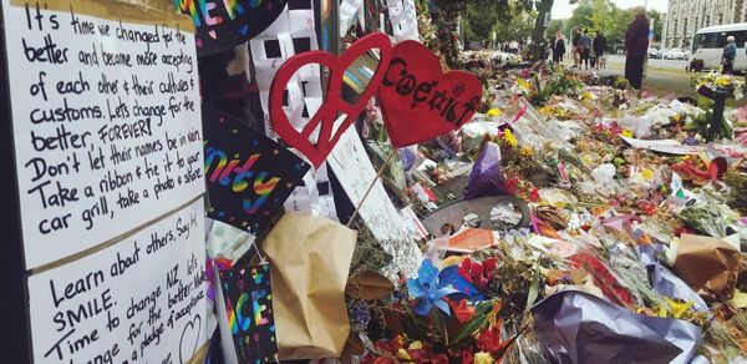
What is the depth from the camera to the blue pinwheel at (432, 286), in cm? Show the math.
Opposite edges: (414, 277), (450, 314)
Physical size across the view ≈ 17.4 cm
Size in the image = sqrt((450 - 414)^2 + (314 - 277)^2) = 52 px
Focal length ≈ 600 px
Distance = focal length * physical size / size in the image = 600 * 17.4 / 52 = 200.8 cm
